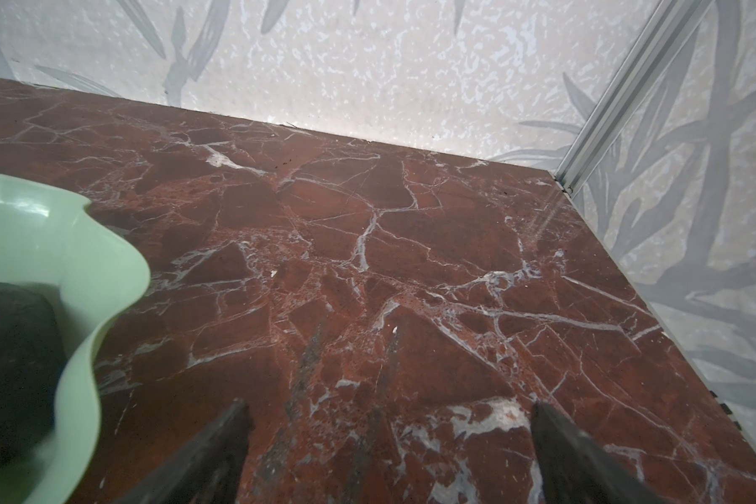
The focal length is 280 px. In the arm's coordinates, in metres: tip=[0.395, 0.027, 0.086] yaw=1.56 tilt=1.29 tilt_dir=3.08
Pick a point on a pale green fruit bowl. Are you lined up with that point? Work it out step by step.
Pale green fruit bowl: at (56, 254)
Spot straight below the gripper: (360, 474)
Error right in the picture ≈ -0.158 m
Error up in the picture ≈ 0.068 m
Picture right, in the arm's axes = (cos(yaw), sin(yaw)) = (cos(1.56), sin(1.56)) = (0.011, 1.000)
Picture up, in the arm's axes = (-sin(yaw), cos(yaw)) = (-1.000, 0.011)
Move = error right * picture right + error up * picture up = -0.158 * (0.011, 1.000) + 0.068 * (-1.000, 0.011) = (-0.070, -0.157) m
Target = tip + move = (0.395, 0.027) + (-0.070, -0.157) = (0.325, -0.130) m
Distance to move = sqrt((-0.070)^2 + (-0.157)^2) = 0.172 m
Lined up (within 0.02 m)? 0.172 >= 0.02, so no
